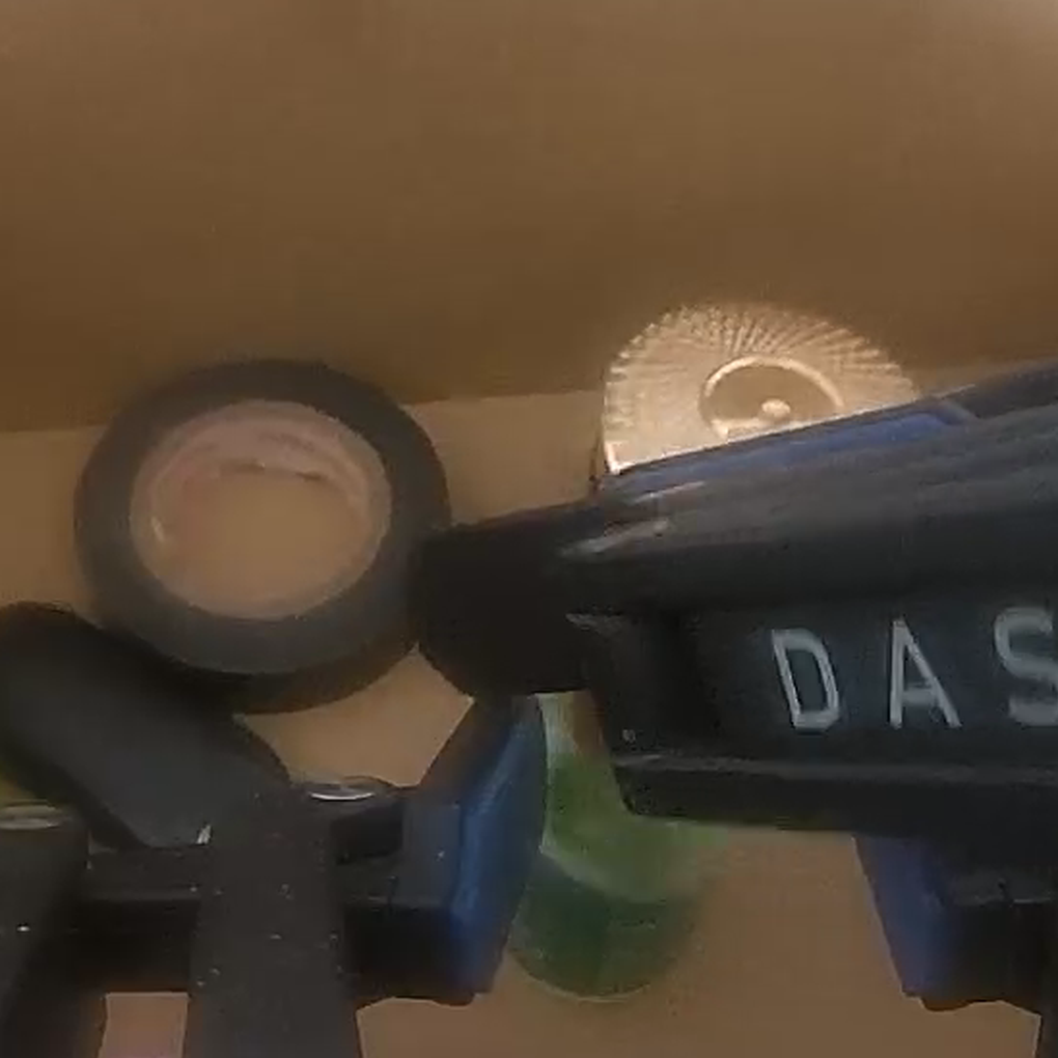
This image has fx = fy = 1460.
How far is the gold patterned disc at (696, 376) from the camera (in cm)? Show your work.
Real span ~ 4.7 cm
Edges: (601, 399), (865, 337)
Span in pixels = sqrt((865 - 601)**2 + (399 - 337)**2) = 271 px
Depth = focal length * real span / span in pixels = 1460 * 4.7 / 271 = 25.3 cm
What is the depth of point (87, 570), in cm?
22.0
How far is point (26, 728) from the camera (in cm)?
20.2
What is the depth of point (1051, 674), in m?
0.069
